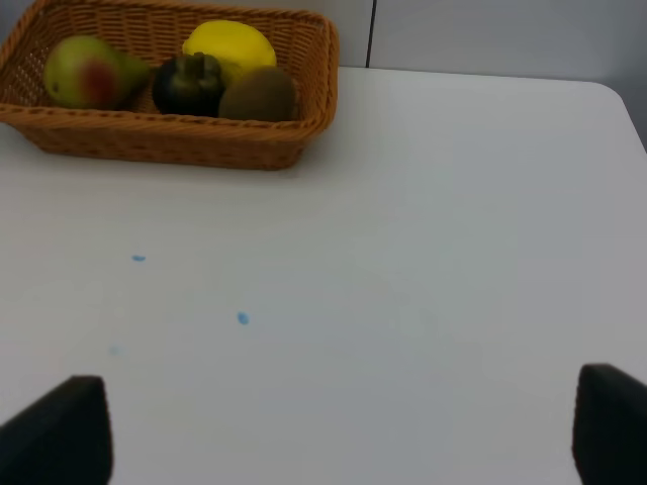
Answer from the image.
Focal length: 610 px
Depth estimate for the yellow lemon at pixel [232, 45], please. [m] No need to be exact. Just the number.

0.59

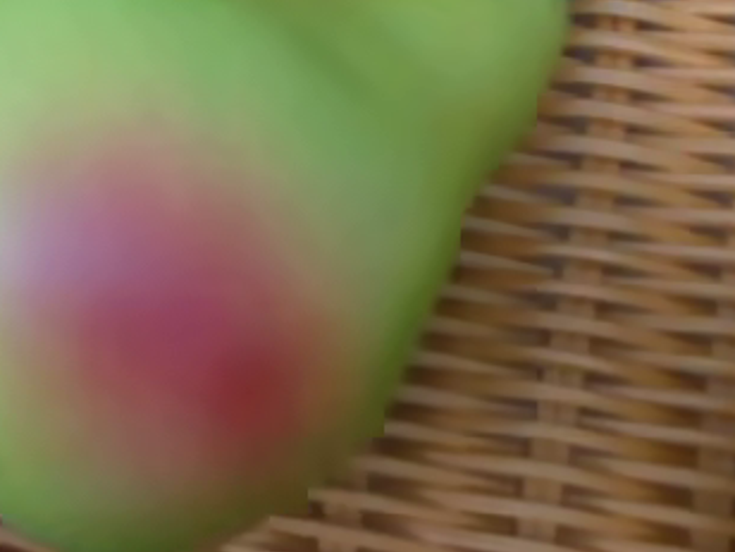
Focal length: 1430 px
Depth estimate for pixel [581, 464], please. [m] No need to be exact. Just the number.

0.20

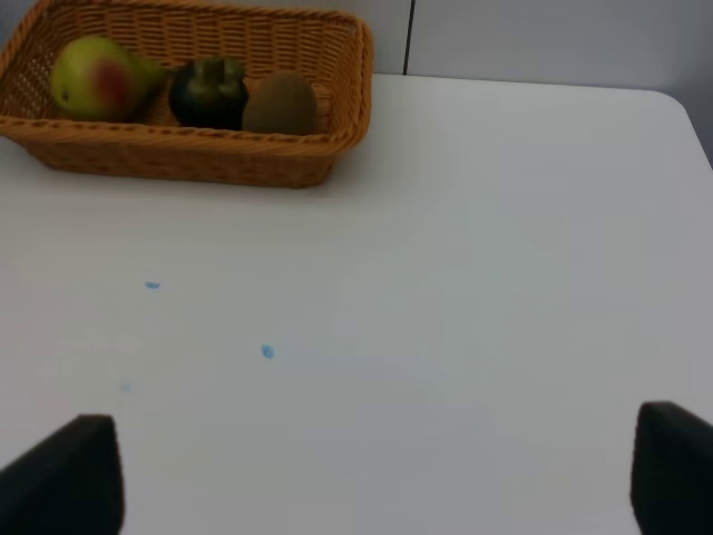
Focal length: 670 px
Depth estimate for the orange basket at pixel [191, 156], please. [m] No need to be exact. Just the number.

0.54

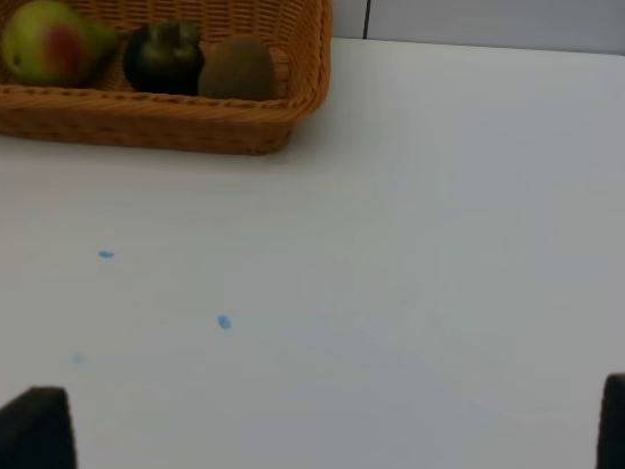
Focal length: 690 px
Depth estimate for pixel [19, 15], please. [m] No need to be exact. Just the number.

0.55

